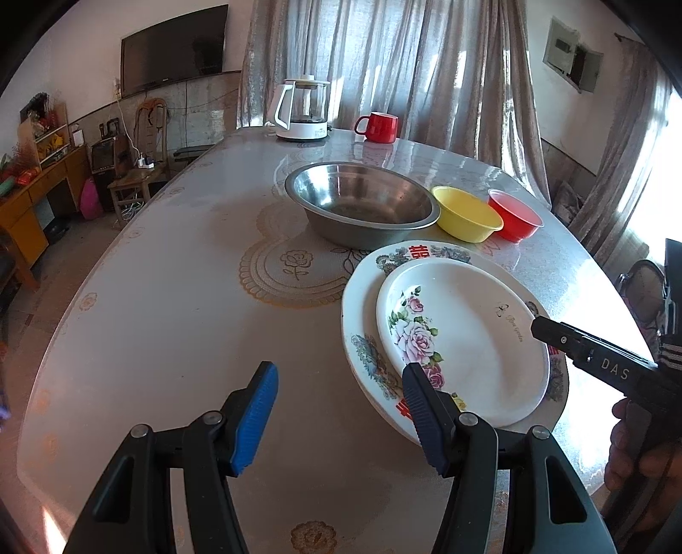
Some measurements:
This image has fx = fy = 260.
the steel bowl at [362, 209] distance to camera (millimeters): 322
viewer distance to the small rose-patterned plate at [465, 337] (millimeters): 201
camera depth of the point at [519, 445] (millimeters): 61
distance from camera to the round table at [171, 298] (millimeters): 202
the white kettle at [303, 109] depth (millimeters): 509
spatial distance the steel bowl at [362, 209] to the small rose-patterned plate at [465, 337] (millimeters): 204
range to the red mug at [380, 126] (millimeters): 608
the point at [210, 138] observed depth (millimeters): 1594
